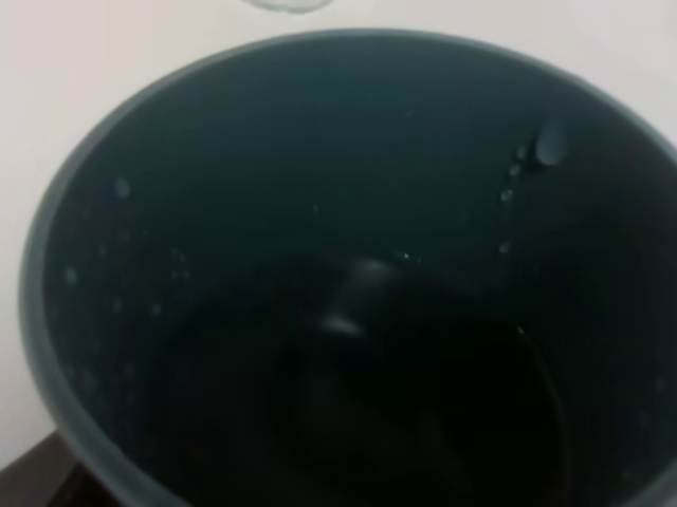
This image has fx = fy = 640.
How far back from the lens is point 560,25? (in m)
0.341
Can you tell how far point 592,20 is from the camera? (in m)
0.353
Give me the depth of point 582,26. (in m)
0.345
